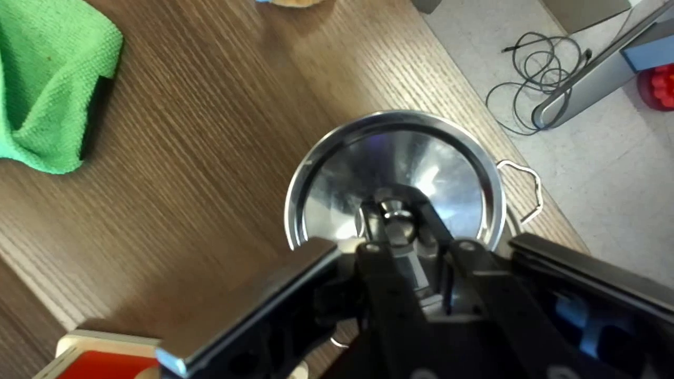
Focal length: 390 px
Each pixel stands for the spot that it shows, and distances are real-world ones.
(1) What's the distance between the point at (565, 71) and the point at (253, 290)?
Solution: 118.1 centimeters
(2) Is the point at (565, 71) nearer the camera than the point at (15, 78), or is it the reverse?
Solution: the point at (15, 78)
(3) Say whether the point at (640, 154) is located less than 200 centimeters from the camera that shot this.
Solution: yes
(4) Can you measure the point at (414, 57) to the point at (15, 78)?
Solution: 23.4 centimeters
(5) The point at (428, 338) vs the point at (414, 57): is the first one nearer the camera?
Solution: yes
(6) how far is the point at (146, 182) from the point at (640, 154) in real life
Solution: 129.0 centimeters
(7) depth of the point at (146, 182)
Solution: 23.9 centimeters
